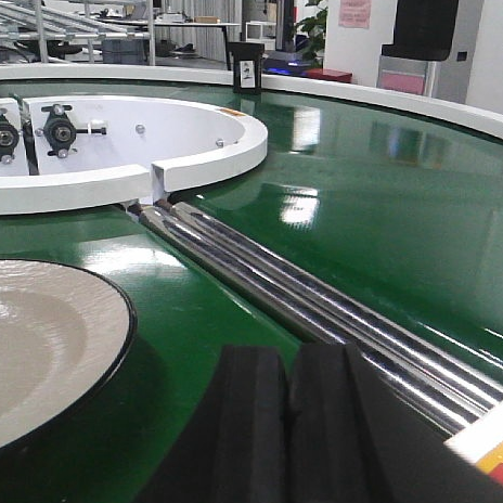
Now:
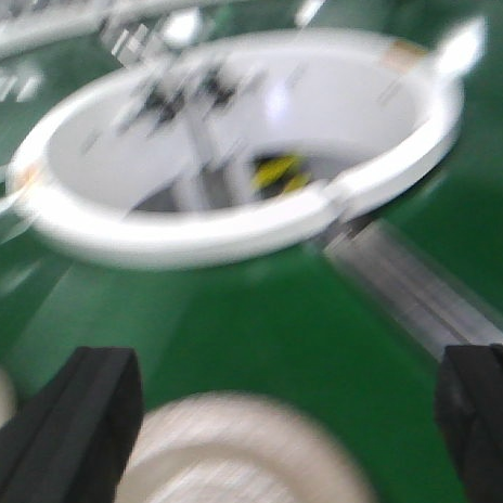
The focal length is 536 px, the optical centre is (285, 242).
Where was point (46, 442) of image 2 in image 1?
on the gripper
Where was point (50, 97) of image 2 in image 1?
out of view
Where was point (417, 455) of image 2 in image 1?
[196, 305]
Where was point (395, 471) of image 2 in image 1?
[173, 312]
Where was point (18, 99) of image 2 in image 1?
out of view
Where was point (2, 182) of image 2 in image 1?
out of view
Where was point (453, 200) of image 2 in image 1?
[256, 188]
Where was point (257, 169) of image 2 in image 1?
hidden
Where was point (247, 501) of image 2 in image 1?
[17, 318]
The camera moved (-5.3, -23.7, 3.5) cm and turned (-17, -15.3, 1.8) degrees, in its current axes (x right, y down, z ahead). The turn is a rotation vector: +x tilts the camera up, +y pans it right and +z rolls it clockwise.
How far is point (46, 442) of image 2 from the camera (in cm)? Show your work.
Match in image 1: it moves with the camera, so can't triangulate
Depth by eye ≈ 8.8 cm
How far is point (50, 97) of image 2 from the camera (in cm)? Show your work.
Match in image 1: out of view, so can't triangulate
Depth by eye ≈ 105.1 cm
